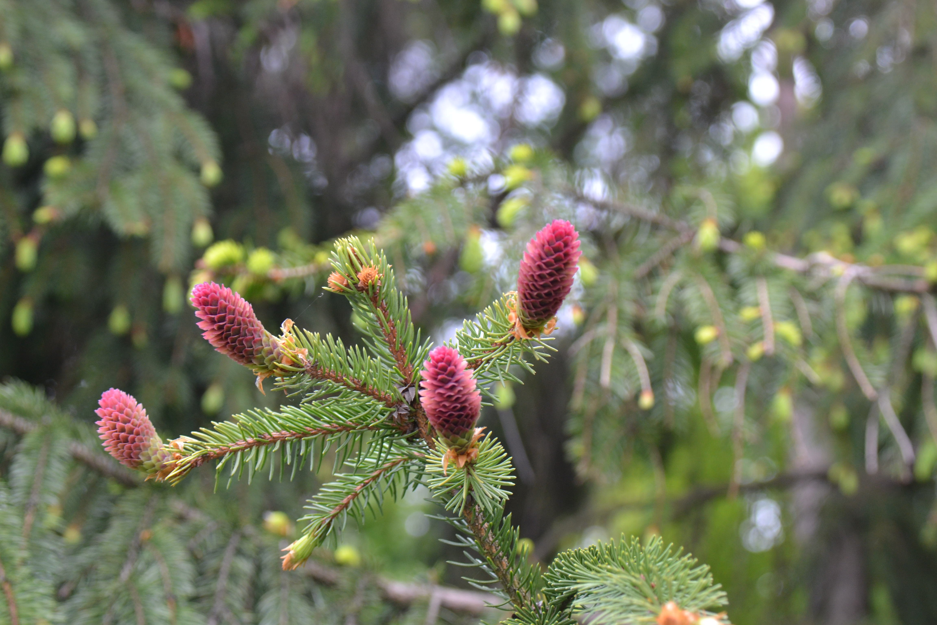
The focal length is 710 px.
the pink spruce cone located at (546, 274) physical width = 0.7 inches
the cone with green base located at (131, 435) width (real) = 0.8 inches
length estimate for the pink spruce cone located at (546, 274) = 1.6 inches
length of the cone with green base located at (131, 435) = 1.5 inches
